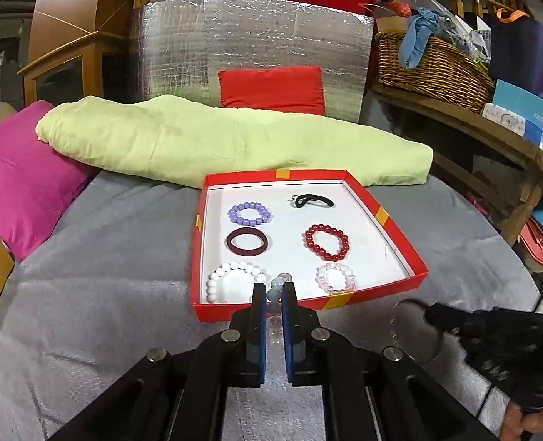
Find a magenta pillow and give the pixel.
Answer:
(12,176)

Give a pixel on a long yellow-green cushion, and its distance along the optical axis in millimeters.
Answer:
[208, 142], 390 millimeters

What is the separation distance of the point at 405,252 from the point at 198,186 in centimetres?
35.0

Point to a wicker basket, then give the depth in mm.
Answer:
[431, 68], 502 mm

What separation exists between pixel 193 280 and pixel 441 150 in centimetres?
109.7

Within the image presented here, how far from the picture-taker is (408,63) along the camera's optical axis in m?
0.495

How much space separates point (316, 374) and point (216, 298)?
0.592ft

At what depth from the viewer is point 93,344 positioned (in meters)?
0.160

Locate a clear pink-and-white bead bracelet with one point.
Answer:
(276, 286)

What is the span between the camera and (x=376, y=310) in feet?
0.739

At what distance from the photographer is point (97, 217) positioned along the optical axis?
1.043 ft

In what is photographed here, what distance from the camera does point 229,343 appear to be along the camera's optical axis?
7.1 cm

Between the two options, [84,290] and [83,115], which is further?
[83,115]

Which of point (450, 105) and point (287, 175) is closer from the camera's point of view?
point (287, 175)

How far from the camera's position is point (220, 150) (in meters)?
0.392

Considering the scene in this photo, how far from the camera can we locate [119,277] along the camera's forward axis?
0.771 feet

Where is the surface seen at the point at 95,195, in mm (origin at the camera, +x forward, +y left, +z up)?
(357, 334, 52)

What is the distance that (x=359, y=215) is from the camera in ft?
1.193

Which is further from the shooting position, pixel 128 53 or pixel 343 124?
pixel 128 53

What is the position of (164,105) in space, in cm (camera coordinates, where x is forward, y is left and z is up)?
(54.2, 28.9, 31.4)

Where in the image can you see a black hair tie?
(307, 198)

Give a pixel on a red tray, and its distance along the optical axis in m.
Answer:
(381,216), 0.335 m

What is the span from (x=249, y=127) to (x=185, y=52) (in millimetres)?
625
